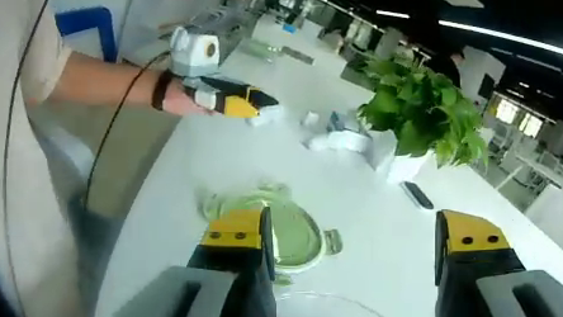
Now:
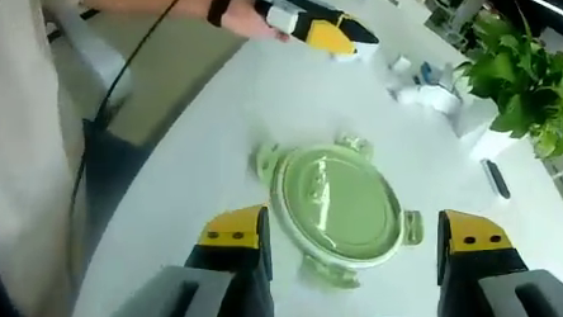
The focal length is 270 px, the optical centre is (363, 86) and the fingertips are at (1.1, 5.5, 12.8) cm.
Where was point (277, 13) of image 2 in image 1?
[201, 95]
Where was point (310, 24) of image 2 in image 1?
[224, 100]
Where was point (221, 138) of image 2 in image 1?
[175, 195]
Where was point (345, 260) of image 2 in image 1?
[280, 268]
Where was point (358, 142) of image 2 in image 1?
[276, 186]
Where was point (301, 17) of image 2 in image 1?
[218, 95]
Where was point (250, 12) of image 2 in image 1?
[182, 96]
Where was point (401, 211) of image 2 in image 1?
[320, 230]
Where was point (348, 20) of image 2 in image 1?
[254, 91]
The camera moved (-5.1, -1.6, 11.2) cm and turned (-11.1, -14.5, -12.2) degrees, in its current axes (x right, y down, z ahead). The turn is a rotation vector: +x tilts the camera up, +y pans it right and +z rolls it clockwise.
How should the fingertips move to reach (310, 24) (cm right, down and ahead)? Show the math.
Match in image 1: (224, 100)
Lens distortion: too large to triangulate
Depth by eye: about 26.0 cm
Right of the camera: about -5.3 cm
Down from the camera: about -6.2 cm
Offset = (right, down, depth) - fingertips = (-5.3, -6.2, 26.0) - (1.1, 5.5, 12.8) = (-6.4, -11.7, 13.2) cm
Between the fingers? no
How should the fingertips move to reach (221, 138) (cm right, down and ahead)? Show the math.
Match in image 1: (175, 195)
Lens distortion: too large to triangulate
Depth by eye: about 25.0 cm
Right of the camera: about -14.9 cm
Down from the camera: about 5.5 cm
Offset = (right, down, depth) - fingertips = (-14.9, 5.5, 25.0) - (1.1, 5.5, 12.8) = (-16.0, 0.0, 12.2) cm
Between the fingers? no
